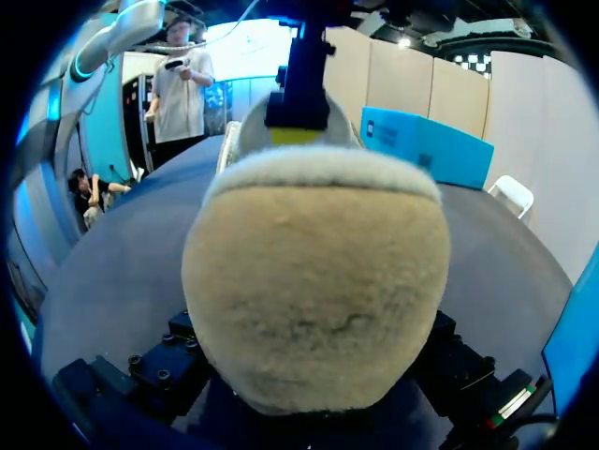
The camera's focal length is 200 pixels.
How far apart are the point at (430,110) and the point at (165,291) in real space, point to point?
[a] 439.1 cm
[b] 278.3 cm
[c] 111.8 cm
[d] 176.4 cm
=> [b]
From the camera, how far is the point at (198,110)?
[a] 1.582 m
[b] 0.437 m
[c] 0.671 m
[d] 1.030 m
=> [d]
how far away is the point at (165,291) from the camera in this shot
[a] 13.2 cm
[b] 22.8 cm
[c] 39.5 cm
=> [a]
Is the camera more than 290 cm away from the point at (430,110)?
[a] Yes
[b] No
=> [b]
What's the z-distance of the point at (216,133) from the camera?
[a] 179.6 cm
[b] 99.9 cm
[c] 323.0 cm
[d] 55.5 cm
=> [a]
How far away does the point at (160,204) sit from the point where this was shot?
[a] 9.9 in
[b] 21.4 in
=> [a]
